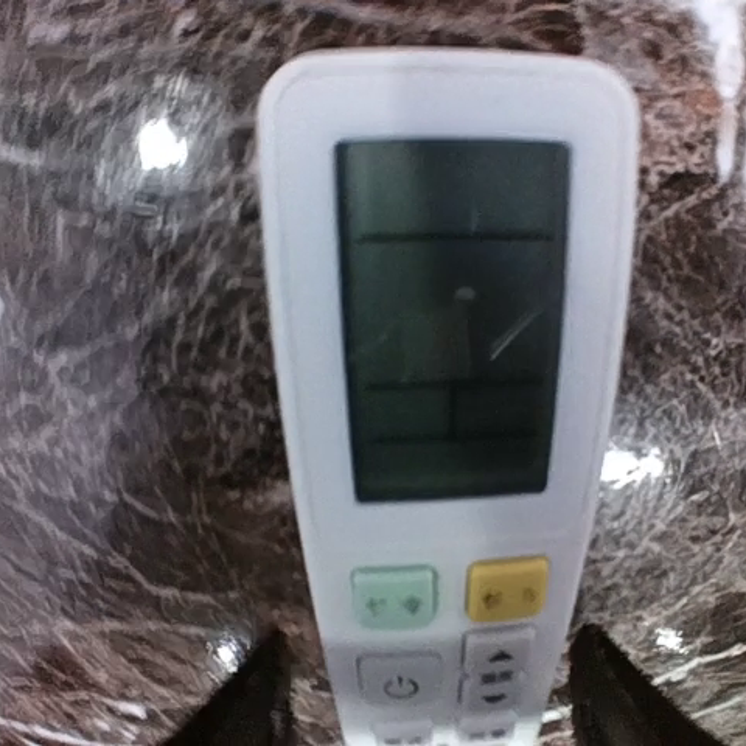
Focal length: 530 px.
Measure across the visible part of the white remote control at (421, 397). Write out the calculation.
Physical size ≈ 3.4 cm
Edges: (280, 397), (613, 397)
Size in the image = 613 - 280 = 333 px
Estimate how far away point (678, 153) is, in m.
0.062
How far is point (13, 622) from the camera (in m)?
0.090
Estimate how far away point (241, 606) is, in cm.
8.8
